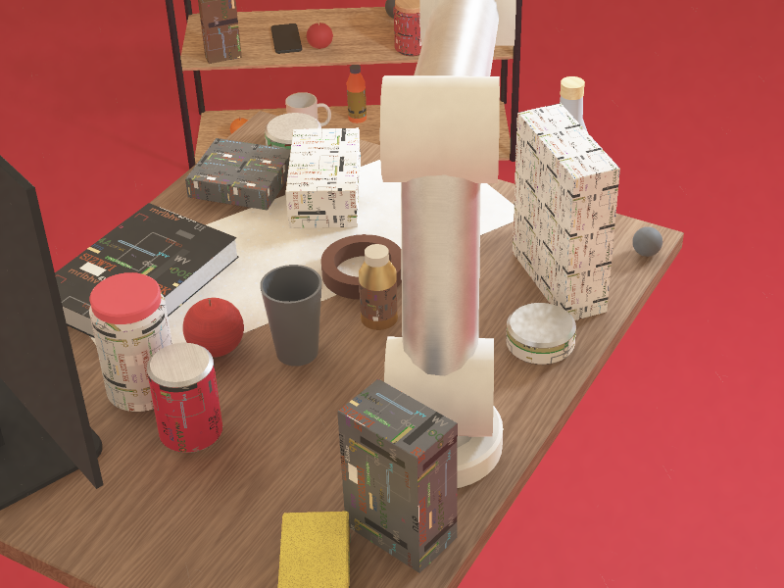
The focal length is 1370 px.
What length does the jar have? Measure in centimeters. -> 17
Compared to 5.1 centimetres, is the jar wider? Yes or no? -> Yes
how big is the cup lengthwise
Measure in centimeters. -> 12
